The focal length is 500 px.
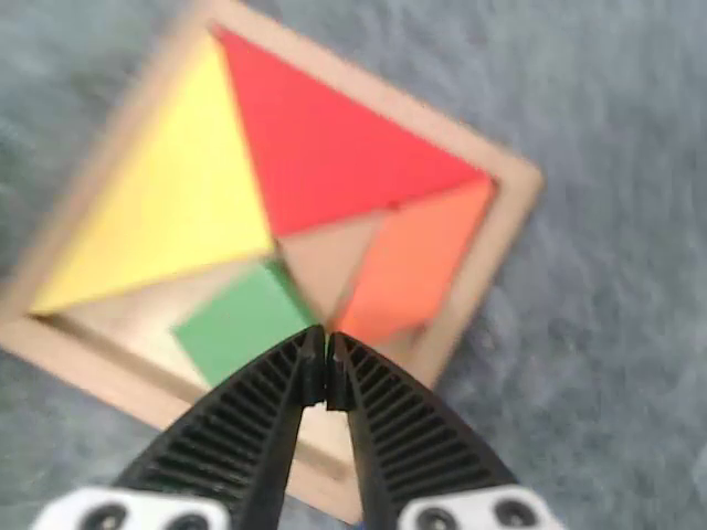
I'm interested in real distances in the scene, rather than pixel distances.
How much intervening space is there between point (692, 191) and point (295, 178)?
0.131 m

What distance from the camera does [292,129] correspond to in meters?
0.152

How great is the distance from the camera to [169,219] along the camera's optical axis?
0.148 metres

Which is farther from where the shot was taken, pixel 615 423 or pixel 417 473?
pixel 615 423

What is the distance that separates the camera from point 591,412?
0.525ft

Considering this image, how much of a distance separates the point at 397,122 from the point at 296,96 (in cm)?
3.2

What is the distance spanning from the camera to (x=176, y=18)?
0.161 m

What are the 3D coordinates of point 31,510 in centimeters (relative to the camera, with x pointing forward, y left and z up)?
(14.9, 9.4, -7.5)

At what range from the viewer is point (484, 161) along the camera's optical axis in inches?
6.11

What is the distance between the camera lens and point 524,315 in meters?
0.161

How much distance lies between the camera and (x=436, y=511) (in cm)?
7.5

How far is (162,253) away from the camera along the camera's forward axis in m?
0.147

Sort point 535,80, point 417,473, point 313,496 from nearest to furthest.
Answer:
point 417,473 → point 313,496 → point 535,80

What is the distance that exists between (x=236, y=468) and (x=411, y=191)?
0.315ft

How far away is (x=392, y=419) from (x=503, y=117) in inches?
4.38

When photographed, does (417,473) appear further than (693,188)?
No

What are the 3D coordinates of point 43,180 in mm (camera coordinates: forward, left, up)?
(155, 93, 24)
